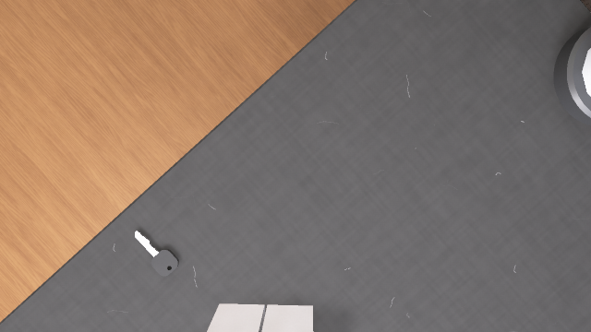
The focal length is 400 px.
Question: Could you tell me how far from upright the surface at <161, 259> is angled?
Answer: ~90°

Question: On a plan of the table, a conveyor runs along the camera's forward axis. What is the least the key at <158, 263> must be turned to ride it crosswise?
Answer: ~48°

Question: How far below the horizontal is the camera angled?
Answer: ~87°

